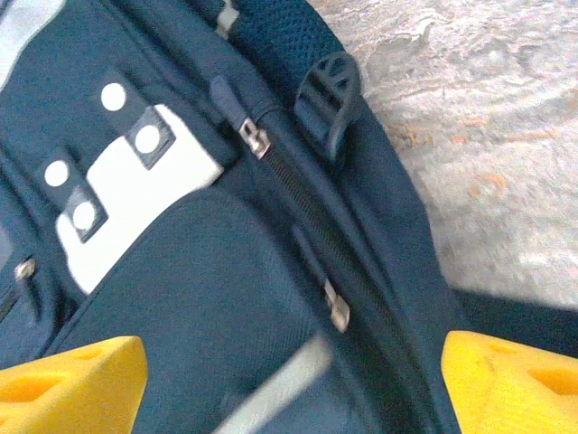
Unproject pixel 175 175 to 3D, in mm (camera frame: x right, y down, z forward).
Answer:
(-58, -20, 176)

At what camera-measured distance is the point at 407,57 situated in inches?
6.76

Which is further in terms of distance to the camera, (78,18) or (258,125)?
(78,18)

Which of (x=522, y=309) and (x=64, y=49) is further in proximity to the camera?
(x=64, y=49)

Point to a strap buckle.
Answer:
[330,90]

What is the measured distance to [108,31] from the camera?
198 mm

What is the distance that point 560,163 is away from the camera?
143 millimetres

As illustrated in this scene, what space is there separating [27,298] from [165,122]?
140 millimetres

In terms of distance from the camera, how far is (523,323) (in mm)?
147

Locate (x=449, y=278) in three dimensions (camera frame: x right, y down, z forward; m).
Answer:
(0.072, 0.028, 0.160)

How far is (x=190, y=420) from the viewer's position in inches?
6.18

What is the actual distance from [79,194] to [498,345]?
21.4 centimetres

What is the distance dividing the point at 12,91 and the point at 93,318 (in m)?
0.158

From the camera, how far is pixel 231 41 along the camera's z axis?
17.7 cm

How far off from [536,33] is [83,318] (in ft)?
0.840

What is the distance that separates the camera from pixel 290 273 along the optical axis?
14.1 cm

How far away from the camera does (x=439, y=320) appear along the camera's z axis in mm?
129
